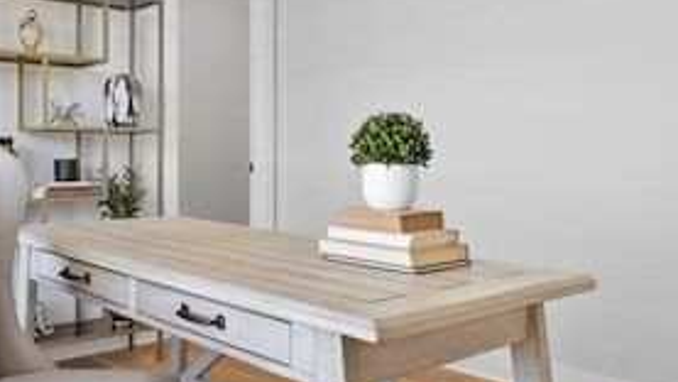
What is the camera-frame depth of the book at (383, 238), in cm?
151.5
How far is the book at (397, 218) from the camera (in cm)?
154.0
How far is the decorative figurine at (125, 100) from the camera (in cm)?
366.6
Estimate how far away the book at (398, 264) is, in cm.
153.5
